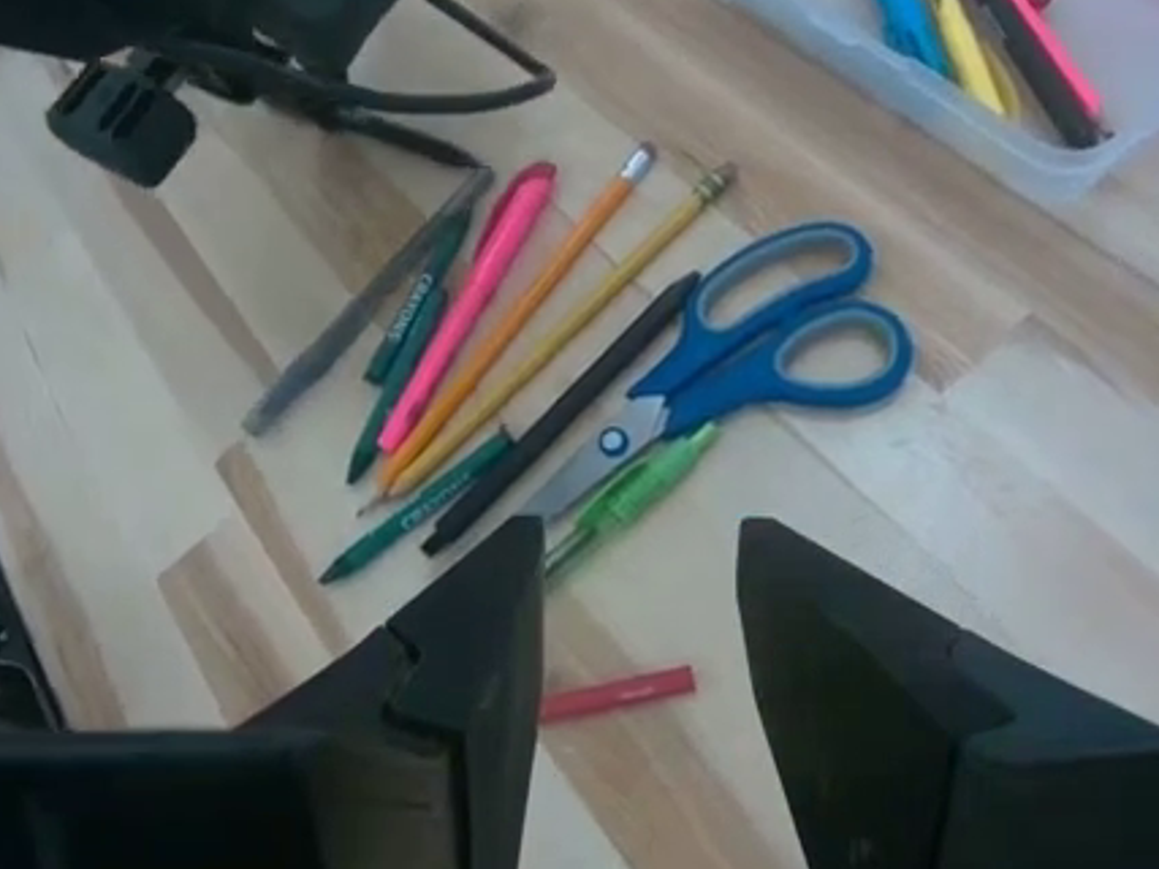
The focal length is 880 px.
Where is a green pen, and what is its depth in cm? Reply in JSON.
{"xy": [443, 490], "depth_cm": 32.6}
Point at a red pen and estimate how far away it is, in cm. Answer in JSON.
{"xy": [576, 704], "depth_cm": 28.5}
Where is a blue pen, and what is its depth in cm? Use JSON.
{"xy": [910, 31], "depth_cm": 34.3}
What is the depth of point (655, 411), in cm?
31.5
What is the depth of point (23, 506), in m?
0.38
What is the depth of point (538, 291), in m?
0.35
